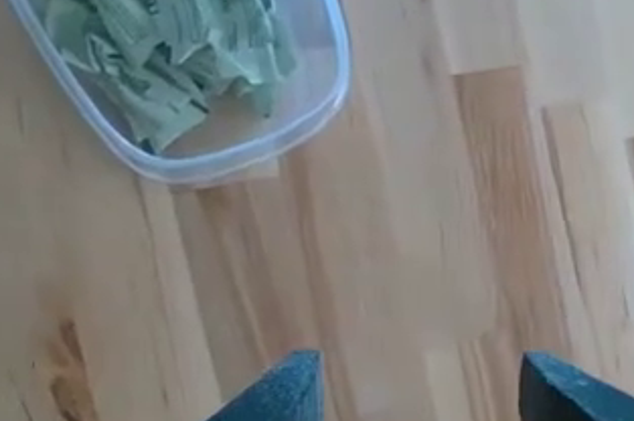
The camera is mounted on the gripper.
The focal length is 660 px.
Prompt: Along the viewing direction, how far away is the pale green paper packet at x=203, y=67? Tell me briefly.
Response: Approximately 24.1 centimeters.

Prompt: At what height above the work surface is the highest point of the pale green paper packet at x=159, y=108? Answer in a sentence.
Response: Its top is 3.0 centimeters up.

